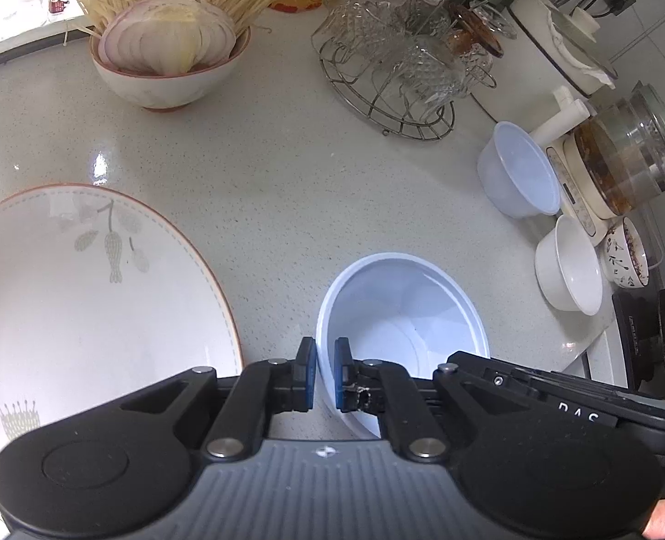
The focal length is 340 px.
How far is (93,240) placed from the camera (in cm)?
15.2

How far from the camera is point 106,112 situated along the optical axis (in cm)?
20.7

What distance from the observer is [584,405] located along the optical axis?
107mm

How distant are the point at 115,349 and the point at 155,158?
135 millimetres

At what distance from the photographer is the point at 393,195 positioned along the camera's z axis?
289 mm

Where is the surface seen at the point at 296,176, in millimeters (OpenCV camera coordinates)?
(-27, -71, 256)

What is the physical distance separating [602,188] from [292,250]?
1.479 feet

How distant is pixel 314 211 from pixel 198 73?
13.0cm

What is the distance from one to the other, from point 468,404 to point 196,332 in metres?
0.14

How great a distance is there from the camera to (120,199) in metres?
0.14

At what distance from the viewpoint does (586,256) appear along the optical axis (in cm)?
34.9

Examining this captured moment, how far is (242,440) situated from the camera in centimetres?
6.2

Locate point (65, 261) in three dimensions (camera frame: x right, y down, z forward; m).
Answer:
(-0.150, -0.005, 0.150)

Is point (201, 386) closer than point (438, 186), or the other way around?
point (201, 386)

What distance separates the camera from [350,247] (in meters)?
0.26

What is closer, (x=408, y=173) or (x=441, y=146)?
(x=408, y=173)

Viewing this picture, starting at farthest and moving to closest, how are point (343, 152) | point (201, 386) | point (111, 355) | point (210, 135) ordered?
point (343, 152), point (210, 135), point (111, 355), point (201, 386)

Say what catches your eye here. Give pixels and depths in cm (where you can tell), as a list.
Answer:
- white ceramic bowl (569, 272)
- large flowered plate (76, 299): 15.7 cm
- pale blue plastic bowl (404, 320): 22.1 cm
- speckled white counter (282, 184): 24.9 cm
